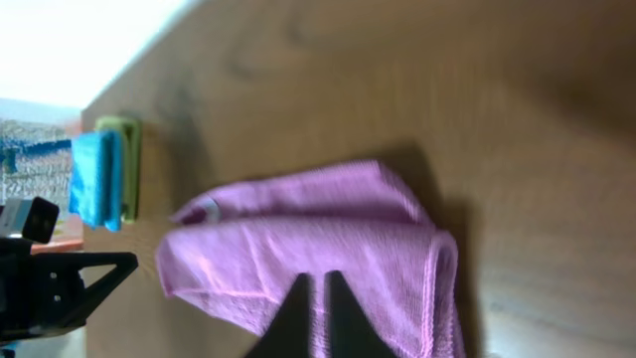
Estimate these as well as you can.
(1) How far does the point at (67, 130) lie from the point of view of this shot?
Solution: 39.2 inches
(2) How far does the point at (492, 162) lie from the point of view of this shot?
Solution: 6.2 inches
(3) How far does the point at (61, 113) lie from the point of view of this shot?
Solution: 38.7 inches
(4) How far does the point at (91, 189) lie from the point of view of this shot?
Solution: 18.7 inches
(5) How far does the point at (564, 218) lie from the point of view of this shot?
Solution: 5.4 inches
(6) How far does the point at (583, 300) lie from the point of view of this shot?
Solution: 5.3 inches
